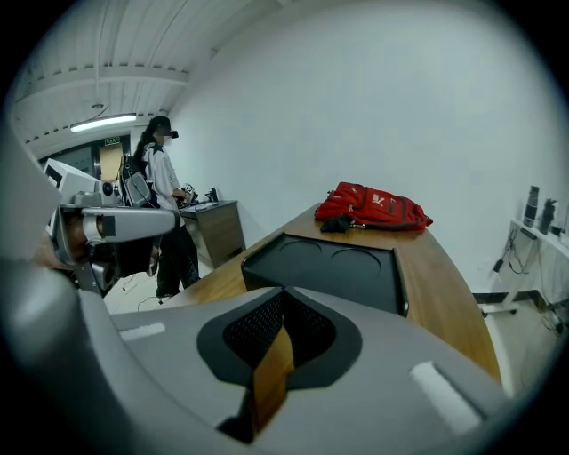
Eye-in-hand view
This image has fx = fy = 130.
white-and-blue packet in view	N.
the box @ (329, 267) observed depth (centimetres)	20.0
